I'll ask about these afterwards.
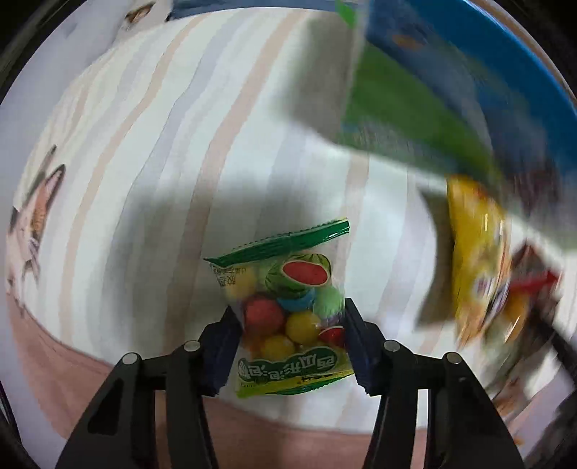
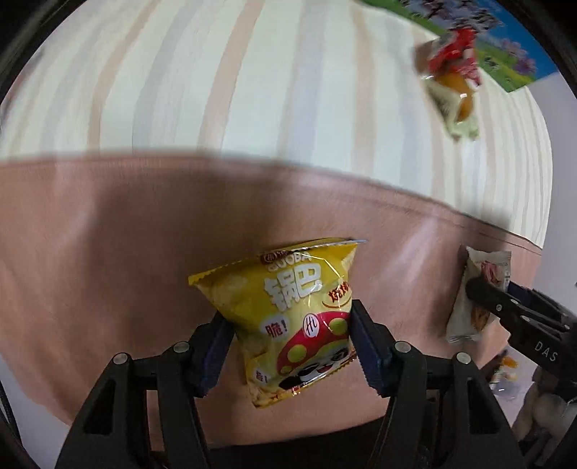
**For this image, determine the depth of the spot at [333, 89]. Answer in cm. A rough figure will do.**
10 cm

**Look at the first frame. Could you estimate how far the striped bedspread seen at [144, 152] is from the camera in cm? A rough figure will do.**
12 cm

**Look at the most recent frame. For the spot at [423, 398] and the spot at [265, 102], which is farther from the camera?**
the spot at [265, 102]

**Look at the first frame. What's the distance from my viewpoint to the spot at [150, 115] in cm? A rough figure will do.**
12 cm

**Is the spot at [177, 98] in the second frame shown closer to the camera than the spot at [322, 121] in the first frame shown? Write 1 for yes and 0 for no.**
1

